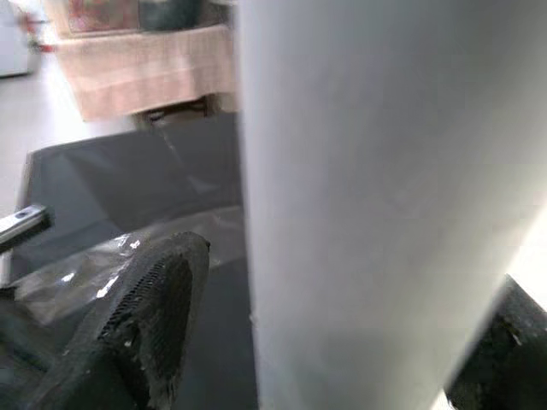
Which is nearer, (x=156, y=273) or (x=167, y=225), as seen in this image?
(x=156, y=273)

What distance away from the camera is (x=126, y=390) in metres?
0.063

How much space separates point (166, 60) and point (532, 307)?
1.117 m

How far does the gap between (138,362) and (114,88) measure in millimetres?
1068

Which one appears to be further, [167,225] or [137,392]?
[167,225]

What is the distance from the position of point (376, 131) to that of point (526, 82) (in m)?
0.015

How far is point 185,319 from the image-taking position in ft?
0.257

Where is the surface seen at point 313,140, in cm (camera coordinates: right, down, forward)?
(0.5, -0.7, 3.9)

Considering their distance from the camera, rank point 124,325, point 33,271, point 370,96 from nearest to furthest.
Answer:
point 370,96, point 124,325, point 33,271

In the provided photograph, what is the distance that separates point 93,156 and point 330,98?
45.7 centimetres

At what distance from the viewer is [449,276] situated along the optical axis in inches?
1.85

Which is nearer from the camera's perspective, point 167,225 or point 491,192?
point 491,192

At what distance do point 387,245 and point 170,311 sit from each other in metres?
0.049

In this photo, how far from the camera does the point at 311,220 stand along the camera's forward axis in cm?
4.4

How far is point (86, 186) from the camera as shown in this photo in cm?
38.0

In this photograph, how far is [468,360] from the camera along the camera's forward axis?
66 millimetres

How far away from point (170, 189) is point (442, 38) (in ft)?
1.216

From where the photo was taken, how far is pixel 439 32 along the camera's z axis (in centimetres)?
3.2

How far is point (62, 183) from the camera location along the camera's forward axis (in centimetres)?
38.3

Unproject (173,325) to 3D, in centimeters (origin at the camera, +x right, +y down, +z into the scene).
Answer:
(-2.1, 2.6, 7.4)

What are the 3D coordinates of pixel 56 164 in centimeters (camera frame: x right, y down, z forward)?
(-25.7, -4.7, 41.5)

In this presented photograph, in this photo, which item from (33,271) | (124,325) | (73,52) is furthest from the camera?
(73,52)

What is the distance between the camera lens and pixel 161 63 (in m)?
1.020
